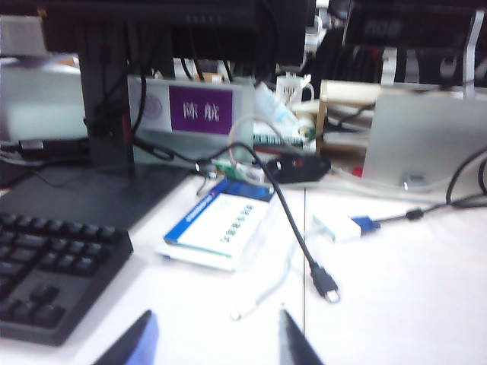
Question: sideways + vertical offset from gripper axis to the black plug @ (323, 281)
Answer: right by 3.4 in / down by 7.5 in

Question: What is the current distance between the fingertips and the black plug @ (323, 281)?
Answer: around 11.6 in

